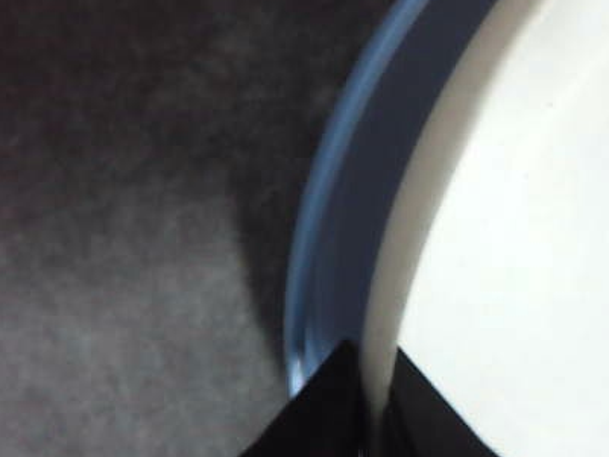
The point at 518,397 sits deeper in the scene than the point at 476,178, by 35 mm.
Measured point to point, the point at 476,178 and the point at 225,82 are 52 mm apart.
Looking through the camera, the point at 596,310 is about 165 mm away.
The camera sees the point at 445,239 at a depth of 124 mm.
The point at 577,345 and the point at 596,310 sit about 10 mm from each other.
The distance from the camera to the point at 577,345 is 166 mm.
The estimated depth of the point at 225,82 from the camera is 136 mm.
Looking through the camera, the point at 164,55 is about 129 mm away.
